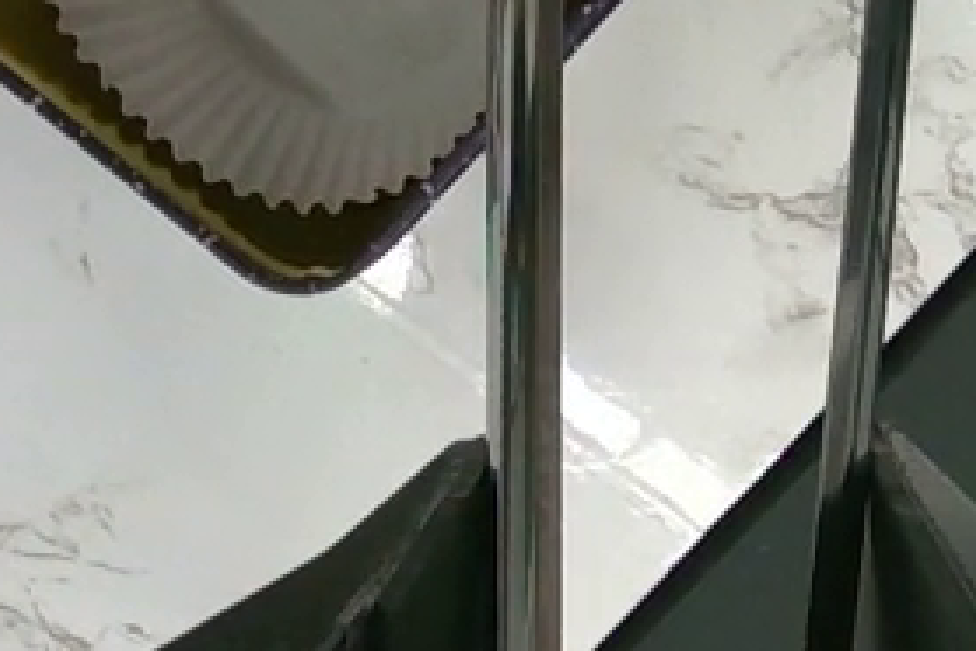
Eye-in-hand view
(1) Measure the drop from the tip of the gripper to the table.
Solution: The drop is 11.2 cm.
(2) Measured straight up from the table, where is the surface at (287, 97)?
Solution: It's 1.8 cm up.
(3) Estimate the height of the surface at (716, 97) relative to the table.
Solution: Its height is 0.0 cm.
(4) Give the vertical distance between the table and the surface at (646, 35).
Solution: It's 0.0 cm up.
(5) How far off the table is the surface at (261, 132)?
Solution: It's 2.8 cm up.
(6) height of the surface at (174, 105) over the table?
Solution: Its height is 3.5 cm.
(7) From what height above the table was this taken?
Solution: The camera is at 24.9 cm.
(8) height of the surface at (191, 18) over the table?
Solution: Its height is 2.2 cm.
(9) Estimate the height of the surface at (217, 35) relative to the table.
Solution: It's 2.0 cm up.
